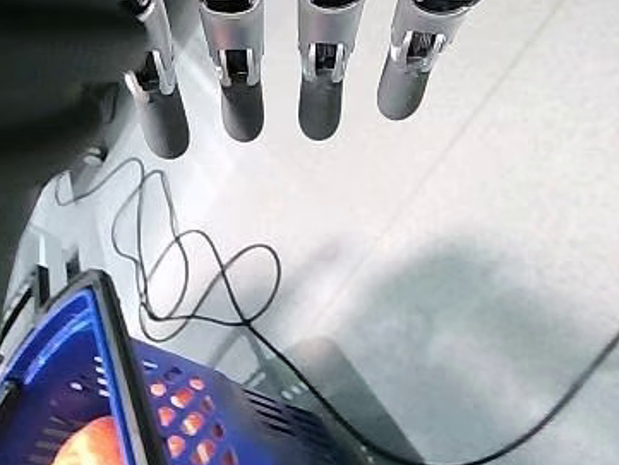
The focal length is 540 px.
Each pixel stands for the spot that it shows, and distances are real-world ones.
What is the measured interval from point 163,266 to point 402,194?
0.571 meters

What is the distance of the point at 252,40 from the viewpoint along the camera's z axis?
0.485 feet

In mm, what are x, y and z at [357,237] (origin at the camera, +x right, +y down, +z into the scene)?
(64, 9, 741)

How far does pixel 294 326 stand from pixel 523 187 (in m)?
0.341

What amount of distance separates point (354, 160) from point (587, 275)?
376 mm

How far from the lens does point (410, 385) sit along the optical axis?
0.596 m

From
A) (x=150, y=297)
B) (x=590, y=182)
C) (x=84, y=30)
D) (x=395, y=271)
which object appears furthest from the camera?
(x=150, y=297)

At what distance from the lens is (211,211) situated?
3.431 feet

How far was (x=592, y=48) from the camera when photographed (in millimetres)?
635

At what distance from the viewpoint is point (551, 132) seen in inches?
24.45

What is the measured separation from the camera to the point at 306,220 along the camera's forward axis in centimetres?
83.3

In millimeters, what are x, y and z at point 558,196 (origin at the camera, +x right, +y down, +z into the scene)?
(257, -35, 584)

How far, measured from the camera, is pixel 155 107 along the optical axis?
0.510ft

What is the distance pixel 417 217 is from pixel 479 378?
0.219 meters

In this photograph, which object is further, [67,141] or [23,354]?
[23,354]

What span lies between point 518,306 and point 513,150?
18.9cm

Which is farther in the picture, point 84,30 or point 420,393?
point 420,393

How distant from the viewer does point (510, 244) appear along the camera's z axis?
59.5 centimetres

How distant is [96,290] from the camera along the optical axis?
0.395 metres

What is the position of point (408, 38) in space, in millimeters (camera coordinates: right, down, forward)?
(27, -52, 153)

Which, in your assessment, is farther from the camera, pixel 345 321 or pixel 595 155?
pixel 345 321

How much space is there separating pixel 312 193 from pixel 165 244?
0.419 m

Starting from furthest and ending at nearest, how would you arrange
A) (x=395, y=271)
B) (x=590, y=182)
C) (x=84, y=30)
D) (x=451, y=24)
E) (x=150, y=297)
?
(x=150, y=297) > (x=395, y=271) > (x=590, y=182) > (x=451, y=24) > (x=84, y=30)
